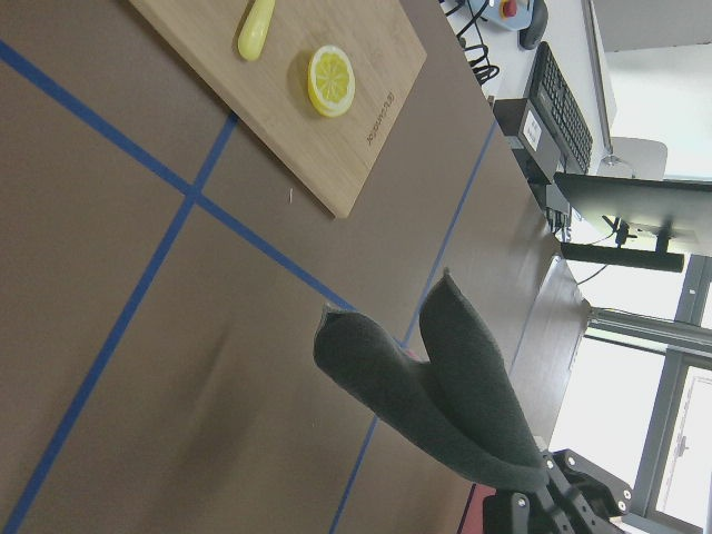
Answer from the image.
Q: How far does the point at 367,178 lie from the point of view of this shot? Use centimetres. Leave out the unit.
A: 61.2
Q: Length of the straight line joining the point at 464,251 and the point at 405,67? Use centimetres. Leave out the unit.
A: 32.0
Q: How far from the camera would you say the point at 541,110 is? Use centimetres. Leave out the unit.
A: 116.5
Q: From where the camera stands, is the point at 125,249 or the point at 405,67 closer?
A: point at 125,249
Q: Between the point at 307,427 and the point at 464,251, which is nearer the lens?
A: point at 307,427
